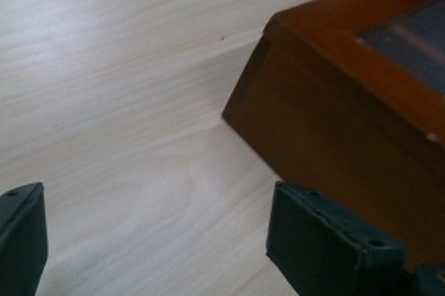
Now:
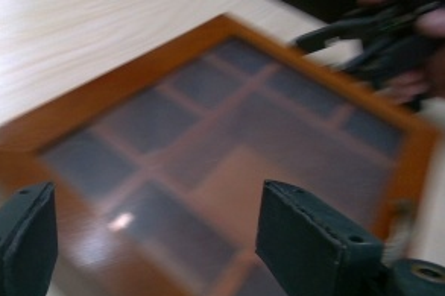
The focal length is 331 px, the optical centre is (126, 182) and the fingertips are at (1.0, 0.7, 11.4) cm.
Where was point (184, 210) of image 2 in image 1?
out of view
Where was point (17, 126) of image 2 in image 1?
[336, 5]
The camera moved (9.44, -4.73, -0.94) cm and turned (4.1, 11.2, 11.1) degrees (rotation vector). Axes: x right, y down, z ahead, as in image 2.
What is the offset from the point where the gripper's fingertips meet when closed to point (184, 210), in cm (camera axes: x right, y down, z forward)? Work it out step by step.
In image 1: out of view, so can't triangulate
Depth by eye ≈ 16.7 cm
Right of the camera = (x − centre x) × depth / focal length = (184 − 126) × 16.7 / 331 = 2.9 cm
Down from the camera = (y − centre y) × depth / focal length = (210 − 182) × 16.7 / 331 = 1.4 cm
Offset = (right, down, depth) − fingertips = (2.9, 1.4, 16.7) − (1.0, 0.7, 11.4) = (1.9, 0.7, 5.3) cm
Between the fingers? no
